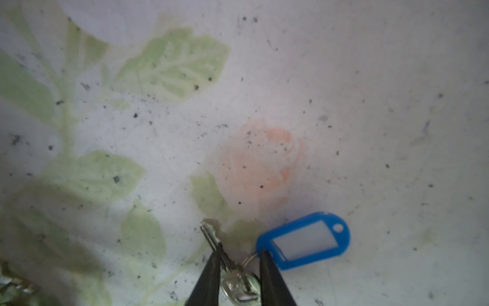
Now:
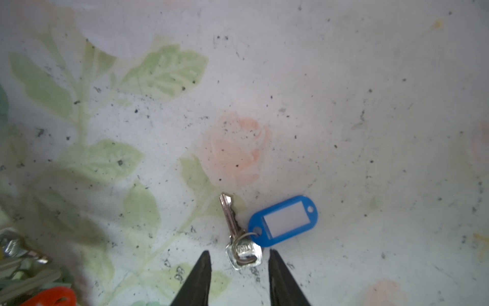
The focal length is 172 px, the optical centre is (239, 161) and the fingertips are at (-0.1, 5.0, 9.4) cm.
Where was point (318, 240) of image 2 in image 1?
[355, 275]
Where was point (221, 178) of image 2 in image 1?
[242, 201]
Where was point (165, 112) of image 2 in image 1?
[172, 118]
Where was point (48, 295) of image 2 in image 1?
out of view
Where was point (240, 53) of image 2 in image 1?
[273, 42]
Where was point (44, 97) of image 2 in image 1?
[18, 95]
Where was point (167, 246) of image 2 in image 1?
[174, 277]
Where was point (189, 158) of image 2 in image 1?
[202, 176]
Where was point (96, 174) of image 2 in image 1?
[88, 193]
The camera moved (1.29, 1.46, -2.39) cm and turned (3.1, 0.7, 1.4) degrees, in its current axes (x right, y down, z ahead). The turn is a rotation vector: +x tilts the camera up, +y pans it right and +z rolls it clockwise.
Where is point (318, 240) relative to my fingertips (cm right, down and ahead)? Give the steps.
Match in image 1: (355, 275)
Lens distortion: small
With the camera's turn undone = (355, 275) rotated by (-3.1, -0.7, -1.4) degrees = (359, 285)
Parallax in y = 285 − 240 = 45 px
Pixels from centre = 285 − 161 = 124 px
Depth = (focal length × move down − pixels from centre × move ahead) ÷ parallax = (172 × 1.46 − 124 × (-2.39)) ÷ 45 = (251.12 − (-296.36)) ÷ 45 = 547.48 ÷ 45 = 12.2 cm
Right of the camera ≈ 5.6 cm
Down from the camera ≈ 5.2 cm
Offset = (right, down, depth) − fingertips = (5.6, 5.2, 12.2) − (-0.1, 5.0, 9.4) = (5.7, 0.2, 2.8) cm
If I closed now, would that point be between the fingertips? no
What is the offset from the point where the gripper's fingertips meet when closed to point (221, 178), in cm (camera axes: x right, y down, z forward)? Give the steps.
Match in image 1: (242, 201)
Lens distortion: small
With the camera's turn undone = (242, 201) rotated by (-3.1, -0.7, -1.4) degrees = (241, 211)
Parallax in y = 211 − 178 = 33 px
Pixels from centre = 211 − 161 = 50 px
Depth = (focal length × move down − pixels from centre × move ahead) ÷ parallax = (172 × 1.46 − 50 × (-2.39)) ÷ 33 = (251.12 − (-119.5)) ÷ 33 = 370.62 ÷ 33 = 11.2 cm
Right of the camera = (x − centre x) × depth ÷ focal length = (221 − 239) × 11.2 ÷ 172 = -1.2 cm
Down from the camera = (y − centre y) × depth ÷ focal length = (178 − 161) × 11.2 ÷ 172 = 1.1 cm
Offset = (right, down, depth) − fingertips = (-1.2, 1.1, 11.2) − (-0.1, 5.0, 9.4) = (-1.1, -3.9, 1.8) cm
If I closed now, would that point be between the fingertips? no
